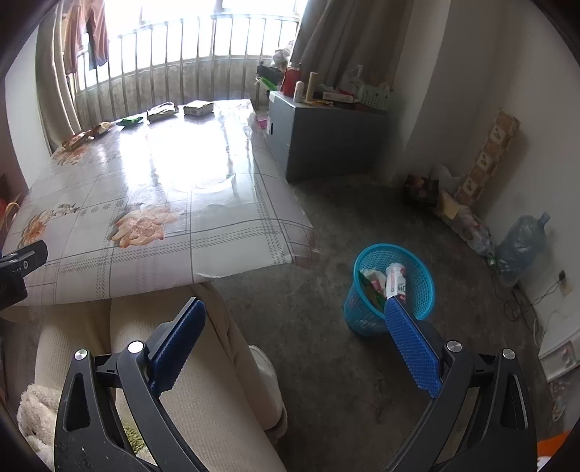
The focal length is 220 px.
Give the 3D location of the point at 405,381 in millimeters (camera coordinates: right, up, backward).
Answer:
(348, -453, -541)

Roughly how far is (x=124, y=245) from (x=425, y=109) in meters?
1.332

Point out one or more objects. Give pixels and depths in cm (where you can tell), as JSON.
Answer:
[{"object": "round blue plastic mesh basket", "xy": [421, 291]}, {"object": "grey cabinet", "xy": [326, 142], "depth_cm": 102.4}, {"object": "white bottle", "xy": [396, 280], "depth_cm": 57.3}, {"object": "grey concrete floor", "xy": [326, 381], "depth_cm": 53.8}]

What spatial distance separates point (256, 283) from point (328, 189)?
25.31 inches

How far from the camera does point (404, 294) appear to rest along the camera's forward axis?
545mm

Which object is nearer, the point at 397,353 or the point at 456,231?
the point at 397,353

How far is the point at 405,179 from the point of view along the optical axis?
127.0 cm

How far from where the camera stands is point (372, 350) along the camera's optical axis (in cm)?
61.0

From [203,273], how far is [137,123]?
57.1cm

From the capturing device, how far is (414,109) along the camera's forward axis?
938 mm

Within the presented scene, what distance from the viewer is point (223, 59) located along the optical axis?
147.1cm

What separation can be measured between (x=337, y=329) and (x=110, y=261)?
0.632m

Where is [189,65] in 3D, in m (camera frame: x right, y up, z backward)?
(-0.973, 1.565, -1.396)

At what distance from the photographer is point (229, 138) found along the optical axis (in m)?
0.389

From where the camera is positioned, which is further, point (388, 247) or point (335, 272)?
point (335, 272)

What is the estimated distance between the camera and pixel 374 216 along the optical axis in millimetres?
1038

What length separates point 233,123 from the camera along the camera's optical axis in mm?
446

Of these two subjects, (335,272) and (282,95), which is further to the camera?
(282,95)
